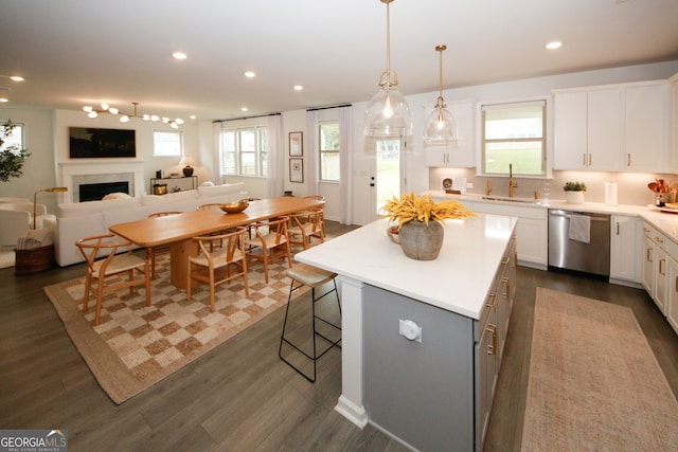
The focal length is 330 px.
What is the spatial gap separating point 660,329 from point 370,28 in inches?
142

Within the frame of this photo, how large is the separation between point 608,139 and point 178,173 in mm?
10022

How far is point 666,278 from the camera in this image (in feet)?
9.27

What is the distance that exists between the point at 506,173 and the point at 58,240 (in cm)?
636

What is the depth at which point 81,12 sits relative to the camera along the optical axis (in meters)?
2.46

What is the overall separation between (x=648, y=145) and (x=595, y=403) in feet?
10.6

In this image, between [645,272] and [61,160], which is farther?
[61,160]

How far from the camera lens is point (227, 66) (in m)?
3.89

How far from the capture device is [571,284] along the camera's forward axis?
12.6 ft

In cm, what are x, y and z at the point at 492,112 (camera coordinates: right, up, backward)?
(226, 167, -482)

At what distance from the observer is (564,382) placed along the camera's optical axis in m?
2.20

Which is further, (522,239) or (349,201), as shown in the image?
(349,201)

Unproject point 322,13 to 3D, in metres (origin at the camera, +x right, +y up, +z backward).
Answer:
(-0.13, 1.64, -2.51)

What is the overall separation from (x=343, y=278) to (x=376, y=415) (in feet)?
2.58

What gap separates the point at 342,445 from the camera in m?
1.74

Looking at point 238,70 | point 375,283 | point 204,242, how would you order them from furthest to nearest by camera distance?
point 204,242, point 238,70, point 375,283

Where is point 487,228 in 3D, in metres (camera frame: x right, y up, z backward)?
(1.30, -0.02, -2.85)

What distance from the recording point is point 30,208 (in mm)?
6059

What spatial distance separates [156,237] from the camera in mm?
3096

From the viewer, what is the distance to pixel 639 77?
392 centimetres

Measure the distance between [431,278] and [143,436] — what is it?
180 cm

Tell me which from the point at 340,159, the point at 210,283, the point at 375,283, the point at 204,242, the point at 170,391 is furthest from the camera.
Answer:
the point at 340,159

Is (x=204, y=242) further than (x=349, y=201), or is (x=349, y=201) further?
(x=349, y=201)
